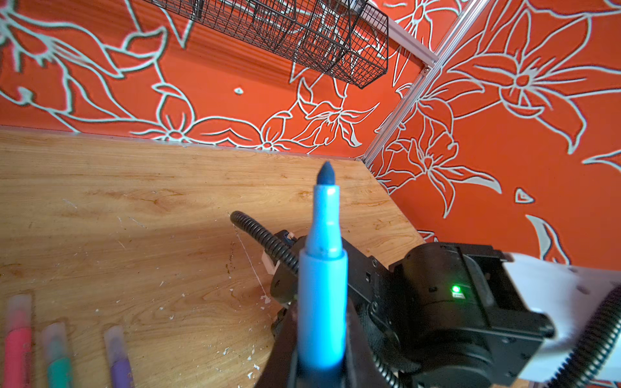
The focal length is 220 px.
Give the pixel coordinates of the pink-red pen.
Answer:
(16, 343)

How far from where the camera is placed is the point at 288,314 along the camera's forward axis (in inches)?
3.24

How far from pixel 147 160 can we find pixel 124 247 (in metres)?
0.184

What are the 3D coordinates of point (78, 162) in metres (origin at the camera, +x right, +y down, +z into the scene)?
(-0.398, -0.037, 0.364)

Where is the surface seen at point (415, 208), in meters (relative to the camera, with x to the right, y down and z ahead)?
(0.365, 0.074, 0.797)

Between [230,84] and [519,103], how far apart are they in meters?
0.734

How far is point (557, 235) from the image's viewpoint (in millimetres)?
526

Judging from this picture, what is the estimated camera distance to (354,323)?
7.9 cm

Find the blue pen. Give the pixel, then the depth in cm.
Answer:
(322, 285), 6.1 cm

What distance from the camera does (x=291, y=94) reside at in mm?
579

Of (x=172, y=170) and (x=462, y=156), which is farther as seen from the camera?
(x=462, y=156)

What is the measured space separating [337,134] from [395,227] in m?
0.348

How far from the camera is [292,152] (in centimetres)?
72.1

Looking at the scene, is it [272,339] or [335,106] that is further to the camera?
[335,106]

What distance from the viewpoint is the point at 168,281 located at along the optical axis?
0.308 metres

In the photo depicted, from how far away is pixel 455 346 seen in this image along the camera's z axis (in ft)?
0.441

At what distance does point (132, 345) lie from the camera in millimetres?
250

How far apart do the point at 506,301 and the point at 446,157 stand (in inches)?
26.11
